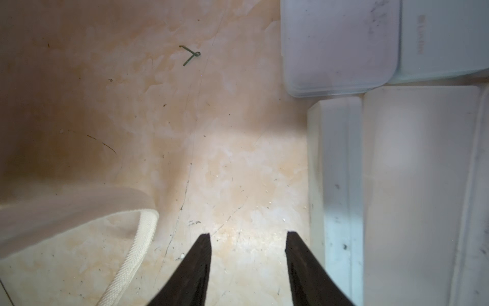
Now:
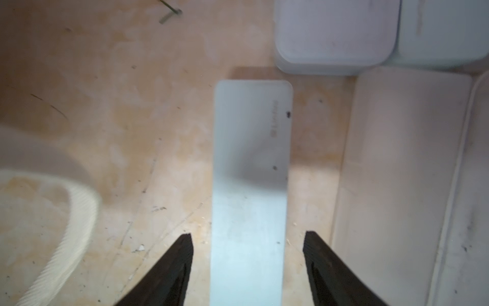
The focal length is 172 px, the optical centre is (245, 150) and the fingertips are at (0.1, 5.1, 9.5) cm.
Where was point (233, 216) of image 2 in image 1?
[257, 225]
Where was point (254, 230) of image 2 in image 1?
[273, 237]
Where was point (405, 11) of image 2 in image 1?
[405, 34]
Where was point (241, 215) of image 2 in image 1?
[263, 224]
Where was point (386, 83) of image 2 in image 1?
[392, 101]
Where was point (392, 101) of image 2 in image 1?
[399, 117]
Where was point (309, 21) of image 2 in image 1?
[314, 55]
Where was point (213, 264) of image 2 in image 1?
[242, 268]
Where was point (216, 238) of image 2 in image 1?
[244, 246]
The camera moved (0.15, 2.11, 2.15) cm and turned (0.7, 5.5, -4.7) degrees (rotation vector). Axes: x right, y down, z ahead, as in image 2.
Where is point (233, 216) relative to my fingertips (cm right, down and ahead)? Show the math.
Match in image 1: (257, 225)
Lens distortion: small, but non-square pixels can throw off triangulation
Depth by eye ≈ 14.0 cm
Right of the camera ≈ -1.0 cm
Down from the camera ≈ 5.0 cm
From the fingertips = (right, down, depth) - fingertips = (-1.0, 5.0, 14.0) - (0.1, 5.1, 9.5) = (-1.1, -0.1, 4.5) cm
Between the fingers? no
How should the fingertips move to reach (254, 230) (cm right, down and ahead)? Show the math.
Match in image 1: (273, 237)
Lens distortion: small, but non-square pixels can throw off triangulation
Depth by eye ≈ 14.0 cm
Right of the camera ≈ 0.7 cm
Down from the camera ≈ 6.1 cm
From the fingertips = (right, down, depth) - fingertips = (0.7, 6.1, 14.0) - (0.1, 5.1, 9.5) = (0.6, 1.0, 4.5) cm
Between the fingers? no
